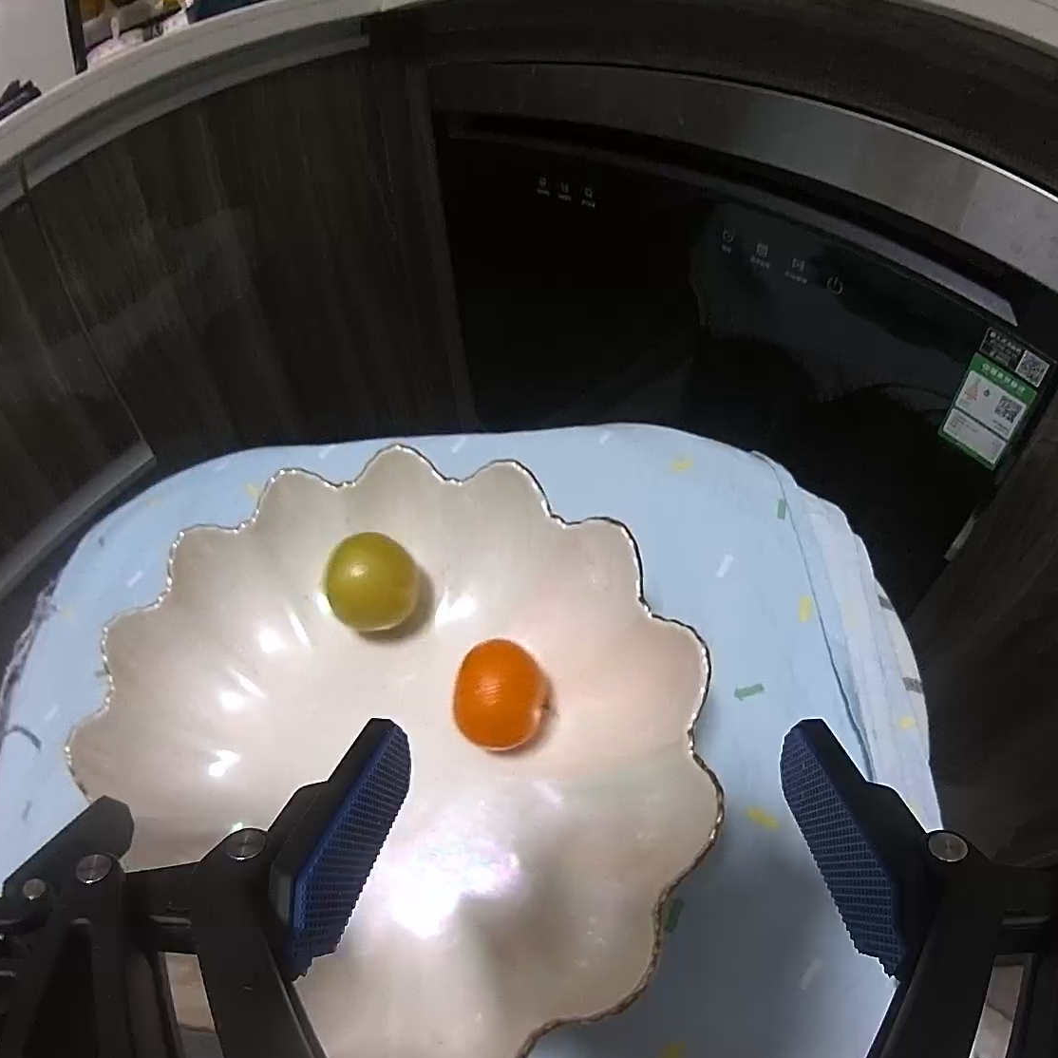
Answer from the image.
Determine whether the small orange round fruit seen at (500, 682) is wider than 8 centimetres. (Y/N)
N

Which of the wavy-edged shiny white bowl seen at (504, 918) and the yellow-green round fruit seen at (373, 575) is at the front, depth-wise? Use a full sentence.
Of the wavy-edged shiny white bowl seen at (504, 918) and the yellow-green round fruit seen at (373, 575), nearest the camera position is the wavy-edged shiny white bowl.

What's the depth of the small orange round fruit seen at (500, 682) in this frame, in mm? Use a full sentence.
In this image, the depth of the small orange round fruit seen at (500, 682) is roughly 232 millimetres.

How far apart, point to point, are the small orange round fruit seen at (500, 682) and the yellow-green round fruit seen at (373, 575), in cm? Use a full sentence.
Measured point to point, the small orange round fruit seen at (500, 682) and the yellow-green round fruit seen at (373, 575) are 7.7 centimetres apart.

